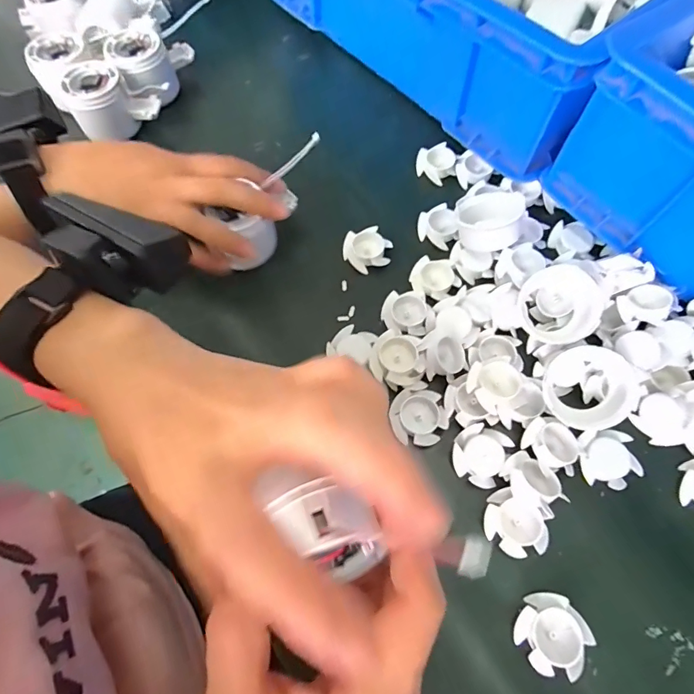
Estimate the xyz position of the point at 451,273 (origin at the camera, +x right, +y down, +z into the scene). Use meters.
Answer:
(0.087, -0.061, 0.355)

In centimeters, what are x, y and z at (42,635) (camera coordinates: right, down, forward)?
(-14.1, 13.3, 19.7)

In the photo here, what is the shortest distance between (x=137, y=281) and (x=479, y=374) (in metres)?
0.226

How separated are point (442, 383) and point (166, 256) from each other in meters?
0.205

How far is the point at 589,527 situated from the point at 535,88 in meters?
0.321

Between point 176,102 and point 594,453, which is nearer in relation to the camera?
point 594,453

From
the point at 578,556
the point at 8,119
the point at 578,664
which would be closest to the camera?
the point at 578,664

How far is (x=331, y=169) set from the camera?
0.453m

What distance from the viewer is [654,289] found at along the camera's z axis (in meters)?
0.325

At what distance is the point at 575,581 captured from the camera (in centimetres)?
26.9

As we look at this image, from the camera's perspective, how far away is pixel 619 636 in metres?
0.256

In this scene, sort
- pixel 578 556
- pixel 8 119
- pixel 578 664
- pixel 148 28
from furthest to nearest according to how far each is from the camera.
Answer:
1. pixel 148 28
2. pixel 8 119
3. pixel 578 556
4. pixel 578 664

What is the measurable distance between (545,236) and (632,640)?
0.296m

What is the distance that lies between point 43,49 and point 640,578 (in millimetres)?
659

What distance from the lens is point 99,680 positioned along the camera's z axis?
232mm

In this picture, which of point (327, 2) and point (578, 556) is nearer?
point (578, 556)

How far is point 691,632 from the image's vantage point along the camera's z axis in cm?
25.6

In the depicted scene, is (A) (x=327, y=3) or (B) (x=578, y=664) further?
(A) (x=327, y=3)

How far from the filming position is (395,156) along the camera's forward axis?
0.438m

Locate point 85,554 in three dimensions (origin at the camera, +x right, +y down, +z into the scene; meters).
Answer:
(-0.218, 0.173, 0.354)

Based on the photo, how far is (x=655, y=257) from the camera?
0.329 metres

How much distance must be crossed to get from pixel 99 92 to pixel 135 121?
35 mm

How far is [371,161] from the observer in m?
0.447
